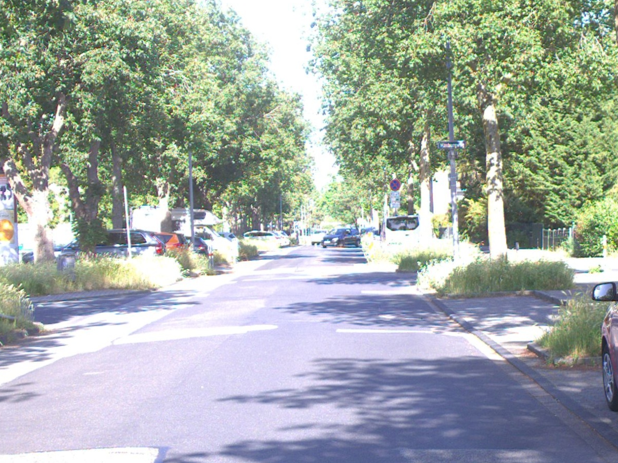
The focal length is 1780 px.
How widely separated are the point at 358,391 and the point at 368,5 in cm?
2506

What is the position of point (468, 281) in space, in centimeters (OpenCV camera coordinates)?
(336, 105, 3741)

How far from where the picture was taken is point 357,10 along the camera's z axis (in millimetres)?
39674

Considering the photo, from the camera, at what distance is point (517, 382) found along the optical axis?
57.3 feet

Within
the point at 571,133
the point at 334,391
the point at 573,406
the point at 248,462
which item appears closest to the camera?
the point at 248,462

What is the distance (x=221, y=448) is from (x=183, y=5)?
149ft

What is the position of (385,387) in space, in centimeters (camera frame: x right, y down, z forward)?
(72, 147, 1682)

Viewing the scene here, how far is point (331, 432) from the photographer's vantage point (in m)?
13.2

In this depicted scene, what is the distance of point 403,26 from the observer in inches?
1475

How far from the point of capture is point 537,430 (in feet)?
44.0

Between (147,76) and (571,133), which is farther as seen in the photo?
(571,133)

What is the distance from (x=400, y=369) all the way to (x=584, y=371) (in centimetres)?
201

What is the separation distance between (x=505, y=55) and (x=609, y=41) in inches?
134

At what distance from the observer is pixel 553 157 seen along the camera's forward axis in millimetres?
75435

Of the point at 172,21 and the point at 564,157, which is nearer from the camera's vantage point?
the point at 172,21

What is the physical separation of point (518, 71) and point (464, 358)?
16.5m

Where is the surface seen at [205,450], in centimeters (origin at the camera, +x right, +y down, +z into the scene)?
(-71, 148, 1214)

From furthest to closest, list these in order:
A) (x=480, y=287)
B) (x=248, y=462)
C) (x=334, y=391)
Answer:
1. (x=480, y=287)
2. (x=334, y=391)
3. (x=248, y=462)

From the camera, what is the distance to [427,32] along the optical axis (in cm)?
3776

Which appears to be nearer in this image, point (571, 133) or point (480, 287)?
point (480, 287)

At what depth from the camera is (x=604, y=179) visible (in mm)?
74755

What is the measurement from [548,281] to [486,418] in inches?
867

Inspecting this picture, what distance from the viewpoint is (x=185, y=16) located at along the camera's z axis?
56263mm
